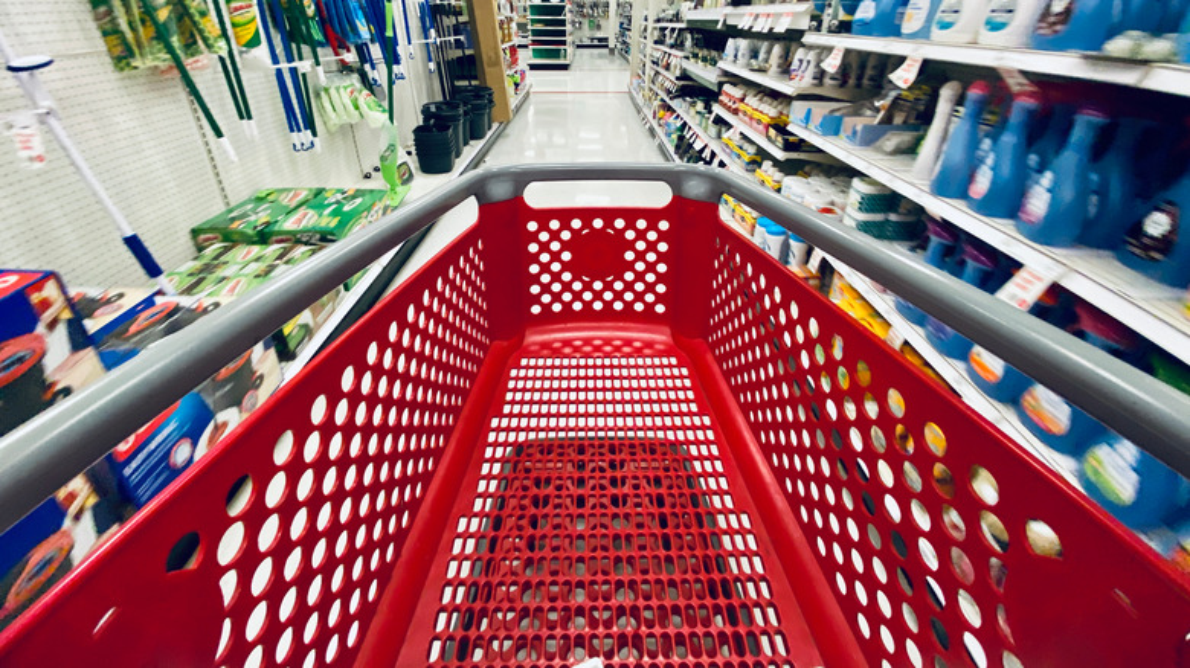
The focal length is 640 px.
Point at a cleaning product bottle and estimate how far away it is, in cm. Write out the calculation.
Position in the image: (1061, 411)
Opposite edges: (1045, 443), (1114, 319)
Span in pixels = √((1114 - 1045)² + (443 - 319)²) = 142 px
True span ≈ 20.0 cm
Distance from the camera = focal length × true span / span in pixels = 640 × 20.0 / 142 = 90.1 cm
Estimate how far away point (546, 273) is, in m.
1.147
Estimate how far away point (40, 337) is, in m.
0.875
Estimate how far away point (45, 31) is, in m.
1.189
